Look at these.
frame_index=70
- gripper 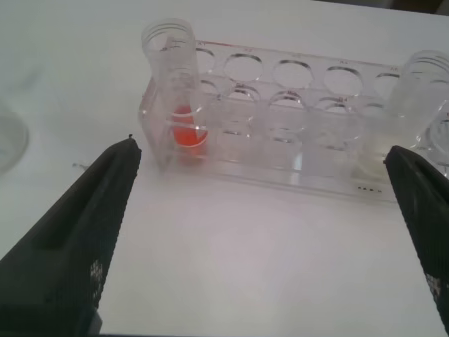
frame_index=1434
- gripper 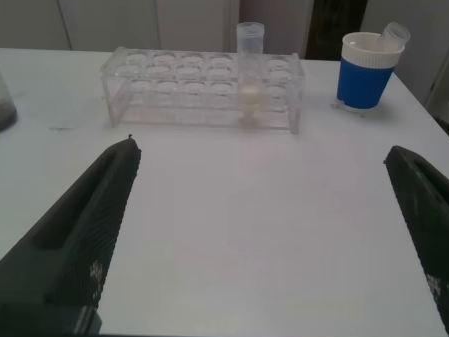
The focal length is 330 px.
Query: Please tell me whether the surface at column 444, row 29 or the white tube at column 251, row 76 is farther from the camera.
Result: surface at column 444, row 29
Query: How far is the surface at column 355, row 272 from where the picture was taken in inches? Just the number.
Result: 10.2
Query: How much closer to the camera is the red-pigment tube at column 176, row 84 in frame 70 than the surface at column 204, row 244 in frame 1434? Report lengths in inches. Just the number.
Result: 1.9
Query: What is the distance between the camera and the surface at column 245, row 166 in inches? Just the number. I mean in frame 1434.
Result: 14.1
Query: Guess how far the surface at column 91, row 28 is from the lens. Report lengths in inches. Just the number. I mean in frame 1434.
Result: 53.7
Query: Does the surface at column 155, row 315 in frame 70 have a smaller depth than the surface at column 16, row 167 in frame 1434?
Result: yes
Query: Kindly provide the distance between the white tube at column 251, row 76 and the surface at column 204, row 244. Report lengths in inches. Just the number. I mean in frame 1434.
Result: 8.1
